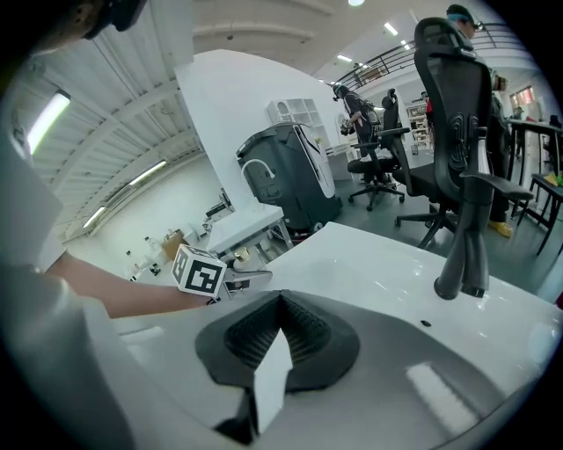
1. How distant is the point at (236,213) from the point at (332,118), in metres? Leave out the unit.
3.151
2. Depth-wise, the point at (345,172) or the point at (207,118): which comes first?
point at (207,118)
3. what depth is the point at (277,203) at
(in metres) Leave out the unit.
1.163
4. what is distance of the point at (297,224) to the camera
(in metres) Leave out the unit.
1.155
